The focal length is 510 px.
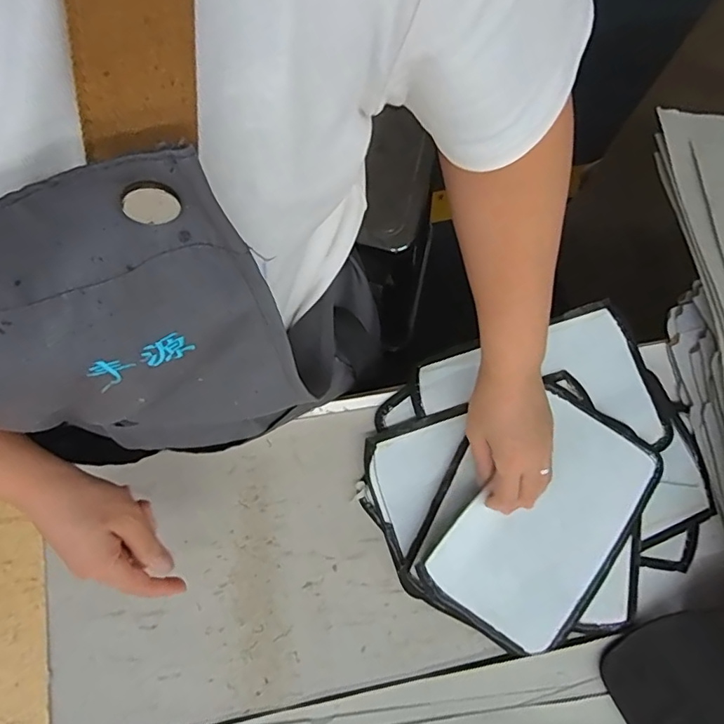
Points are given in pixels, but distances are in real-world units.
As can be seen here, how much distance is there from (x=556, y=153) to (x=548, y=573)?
0.348 m

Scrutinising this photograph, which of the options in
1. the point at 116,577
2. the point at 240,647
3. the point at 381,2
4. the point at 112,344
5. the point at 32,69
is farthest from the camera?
the point at 240,647

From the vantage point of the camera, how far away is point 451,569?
448 millimetres

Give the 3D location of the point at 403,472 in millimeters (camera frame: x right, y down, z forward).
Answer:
(39, 102, 476)

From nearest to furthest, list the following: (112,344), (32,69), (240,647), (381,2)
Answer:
(32,69) → (381,2) → (112,344) → (240,647)

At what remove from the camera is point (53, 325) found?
0.160 metres

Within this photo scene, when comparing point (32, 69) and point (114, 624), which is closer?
point (32, 69)

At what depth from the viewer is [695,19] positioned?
689mm

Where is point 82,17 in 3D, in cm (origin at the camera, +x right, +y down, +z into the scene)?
(-6.4, -7.8, 11.7)

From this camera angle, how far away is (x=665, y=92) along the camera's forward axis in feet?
2.394

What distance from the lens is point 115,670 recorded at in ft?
1.465

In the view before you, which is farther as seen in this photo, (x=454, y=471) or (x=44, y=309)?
(x=454, y=471)

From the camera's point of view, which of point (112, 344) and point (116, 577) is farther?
point (116, 577)

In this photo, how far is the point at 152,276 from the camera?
6.22 inches

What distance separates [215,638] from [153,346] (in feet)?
1.230

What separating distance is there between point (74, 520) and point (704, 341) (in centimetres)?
55.8

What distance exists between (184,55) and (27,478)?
1.076ft

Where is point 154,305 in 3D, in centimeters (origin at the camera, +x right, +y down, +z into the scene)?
(-6.7, -1.8, 16.6)

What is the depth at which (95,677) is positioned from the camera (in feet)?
1.461

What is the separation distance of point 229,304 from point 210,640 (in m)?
0.391

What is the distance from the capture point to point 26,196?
0.121 m

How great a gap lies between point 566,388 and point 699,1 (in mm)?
598

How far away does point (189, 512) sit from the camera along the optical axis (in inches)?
18.66
